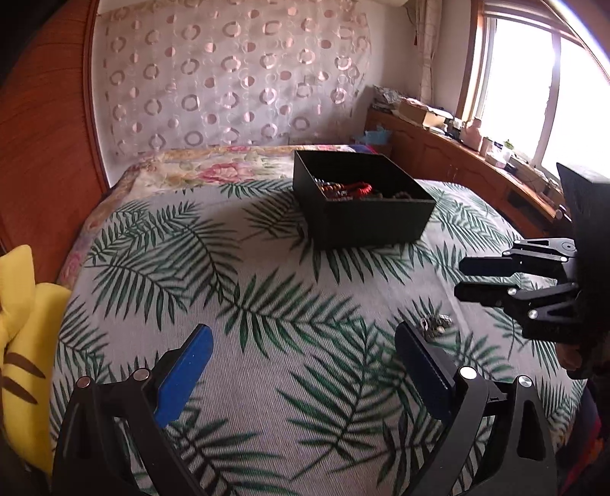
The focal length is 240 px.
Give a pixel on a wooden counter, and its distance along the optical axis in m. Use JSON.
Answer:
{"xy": [456, 152], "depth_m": 1.159}

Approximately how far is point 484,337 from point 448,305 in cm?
5.1

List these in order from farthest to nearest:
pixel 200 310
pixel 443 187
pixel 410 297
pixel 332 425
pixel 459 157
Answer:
pixel 459 157
pixel 443 187
pixel 410 297
pixel 200 310
pixel 332 425

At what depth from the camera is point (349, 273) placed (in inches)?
8.18

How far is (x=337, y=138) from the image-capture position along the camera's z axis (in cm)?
199.2

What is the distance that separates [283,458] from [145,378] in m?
0.09

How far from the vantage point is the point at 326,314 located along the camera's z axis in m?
0.18

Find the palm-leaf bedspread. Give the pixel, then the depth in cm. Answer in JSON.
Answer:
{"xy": [266, 304], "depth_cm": 17.7}

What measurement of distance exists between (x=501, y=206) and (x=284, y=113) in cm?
178.4

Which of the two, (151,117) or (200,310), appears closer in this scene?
(200,310)

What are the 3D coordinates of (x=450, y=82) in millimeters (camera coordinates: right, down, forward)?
(1247, -1513, 1272)

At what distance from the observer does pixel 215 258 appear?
8.13 inches

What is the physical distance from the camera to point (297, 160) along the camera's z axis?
25.7cm

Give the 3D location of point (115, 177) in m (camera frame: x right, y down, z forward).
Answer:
(-1.722, -0.751, 1.511)

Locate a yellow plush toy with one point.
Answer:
(23, 336)

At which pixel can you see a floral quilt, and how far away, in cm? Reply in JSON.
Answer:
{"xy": [213, 168], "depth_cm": 102.7}

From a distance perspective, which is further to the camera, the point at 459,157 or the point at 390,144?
the point at 390,144

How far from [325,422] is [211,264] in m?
0.16

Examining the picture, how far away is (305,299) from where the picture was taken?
0.605 ft

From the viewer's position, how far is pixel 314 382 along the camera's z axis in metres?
0.14

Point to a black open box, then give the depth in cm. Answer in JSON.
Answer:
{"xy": [362, 198], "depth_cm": 19.2}

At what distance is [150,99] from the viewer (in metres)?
1.23
